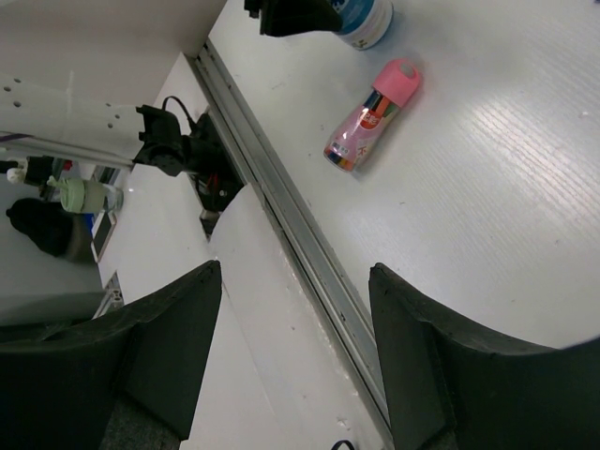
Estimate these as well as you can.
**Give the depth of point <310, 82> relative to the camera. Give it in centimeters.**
51.9

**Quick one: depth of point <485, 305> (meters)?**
0.339

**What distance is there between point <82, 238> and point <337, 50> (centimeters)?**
267.8

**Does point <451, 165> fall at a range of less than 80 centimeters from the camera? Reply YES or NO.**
YES

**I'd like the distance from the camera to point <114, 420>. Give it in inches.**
2.7

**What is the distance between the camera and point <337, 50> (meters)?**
0.491

